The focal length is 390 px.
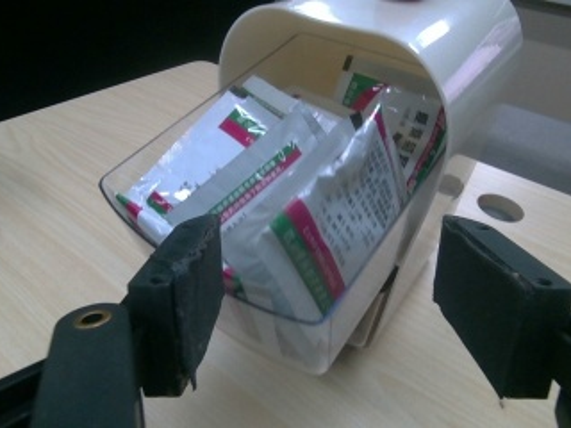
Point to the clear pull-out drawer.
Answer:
(291,309)

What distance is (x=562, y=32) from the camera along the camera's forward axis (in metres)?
1.156

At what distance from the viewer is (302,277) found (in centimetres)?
14.2

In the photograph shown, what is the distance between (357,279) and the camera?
6.16 inches

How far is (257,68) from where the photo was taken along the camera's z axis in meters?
0.223

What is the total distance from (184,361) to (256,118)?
0.139 meters

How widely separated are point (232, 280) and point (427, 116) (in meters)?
0.144

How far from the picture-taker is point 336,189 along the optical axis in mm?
150

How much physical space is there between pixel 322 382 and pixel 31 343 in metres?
0.198

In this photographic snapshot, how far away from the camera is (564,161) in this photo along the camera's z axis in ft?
5.349

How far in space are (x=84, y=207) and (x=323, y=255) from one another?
30.5cm

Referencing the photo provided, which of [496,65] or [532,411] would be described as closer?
[496,65]

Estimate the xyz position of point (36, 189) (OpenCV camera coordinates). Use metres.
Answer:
(-0.247, -0.024, 0.387)

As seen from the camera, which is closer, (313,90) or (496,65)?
(496,65)

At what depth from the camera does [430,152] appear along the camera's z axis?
21.1cm

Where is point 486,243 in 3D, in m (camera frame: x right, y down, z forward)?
(0.043, 0.006, 0.082)

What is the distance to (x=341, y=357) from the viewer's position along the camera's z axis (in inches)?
10.67
